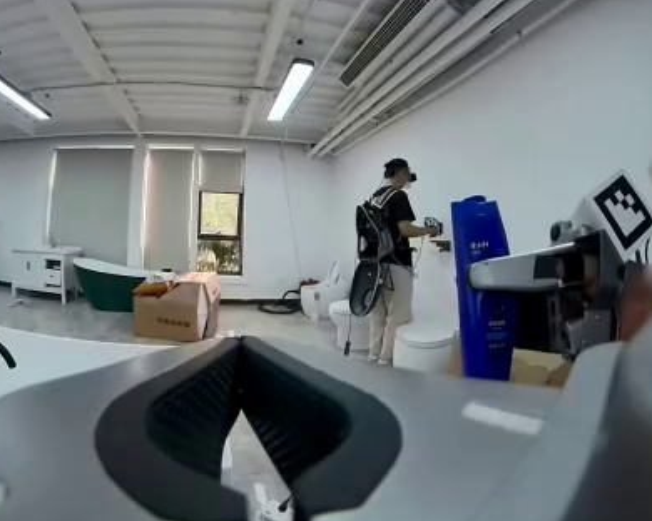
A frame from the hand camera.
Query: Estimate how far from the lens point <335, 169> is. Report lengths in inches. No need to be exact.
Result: 176 inches.
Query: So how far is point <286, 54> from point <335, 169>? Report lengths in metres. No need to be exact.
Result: 2.54 metres.
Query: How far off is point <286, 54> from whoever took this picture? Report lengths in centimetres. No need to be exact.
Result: 200 centimetres.
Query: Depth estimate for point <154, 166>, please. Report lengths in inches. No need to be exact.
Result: 129 inches.
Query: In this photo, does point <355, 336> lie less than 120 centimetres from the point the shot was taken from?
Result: No.
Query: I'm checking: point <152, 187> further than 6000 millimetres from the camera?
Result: No.
